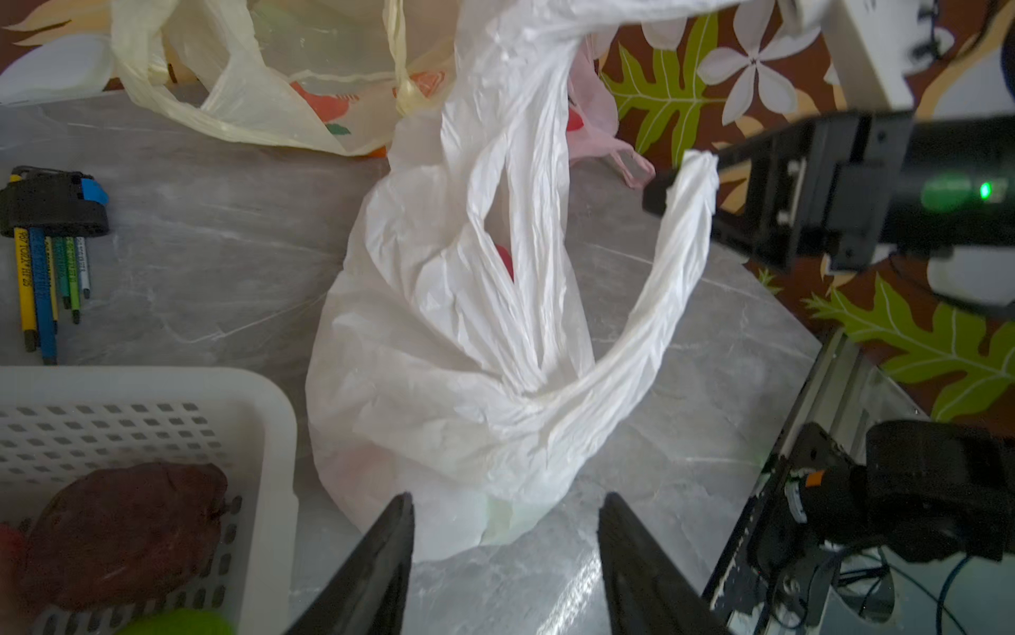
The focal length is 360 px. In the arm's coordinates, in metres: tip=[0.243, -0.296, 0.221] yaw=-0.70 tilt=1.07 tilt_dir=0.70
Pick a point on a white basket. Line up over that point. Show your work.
White basket: pixel (82, 419)
Spot straight below the gripper: (434, 540)
Error right in the image ≈ -0.180 m
Error up in the image ≈ 0.046 m
Image right, in the arm's axes = (cos(yaw), sin(yaw)) = (cos(-0.70), sin(-0.70)) = (0.765, -0.644)
Image up, in the arm's axes = (-sin(yaw), cos(yaw)) = (0.644, 0.765)
Move = error right × image right + error up × image up = -0.180 × (0.765, -0.644) + 0.046 × (0.644, 0.765) = (-0.108, 0.151) m
New position = tip + move = (0.243, -0.296) + (-0.108, 0.151) = (0.135, -0.145) m
Length of the move = √((-0.108)² + 0.151²) = 0.186 m
Lined up before the move (within 0.02 m)? 0.186 ≥ 0.02, so no
